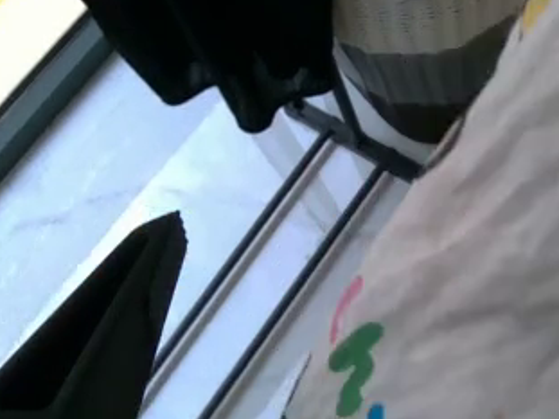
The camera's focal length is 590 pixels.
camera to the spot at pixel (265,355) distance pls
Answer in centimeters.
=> 93.2 cm.
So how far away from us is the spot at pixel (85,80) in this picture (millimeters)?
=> 1194 mm.
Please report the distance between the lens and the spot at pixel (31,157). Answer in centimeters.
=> 116.5 cm.
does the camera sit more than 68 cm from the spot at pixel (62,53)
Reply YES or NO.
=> YES.
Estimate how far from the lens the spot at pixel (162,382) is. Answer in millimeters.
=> 958 mm.
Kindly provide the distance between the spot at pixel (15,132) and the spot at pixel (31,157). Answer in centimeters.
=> 5.1 cm.
